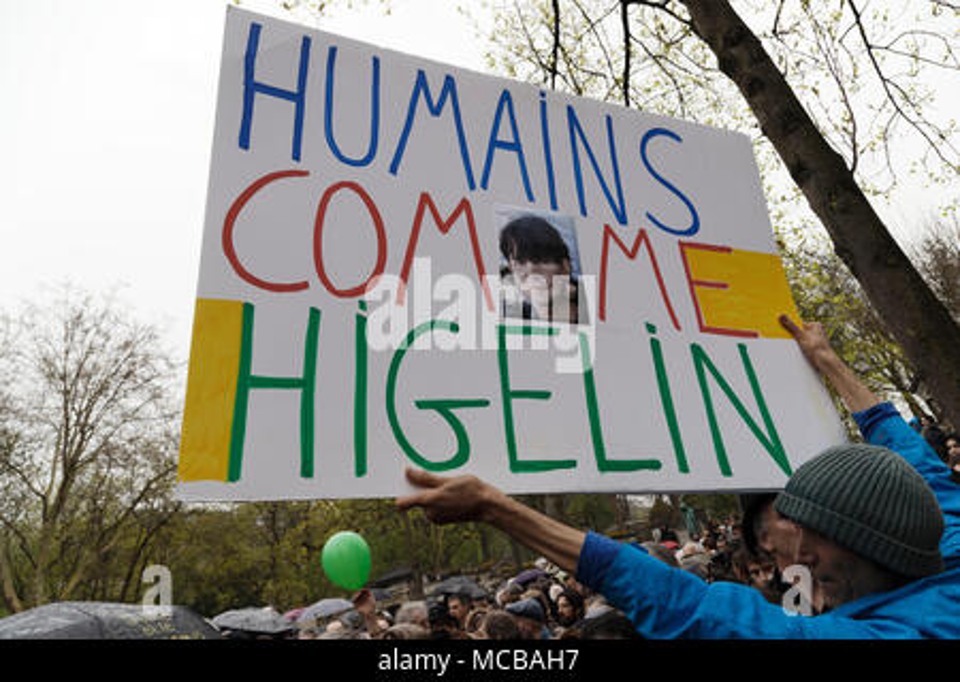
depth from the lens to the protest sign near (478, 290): 124.8cm
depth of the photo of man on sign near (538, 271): 131.5cm
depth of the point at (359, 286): 116.6cm
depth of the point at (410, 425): 110.4cm
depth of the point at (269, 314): 109.3cm
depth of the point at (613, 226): 145.1cm
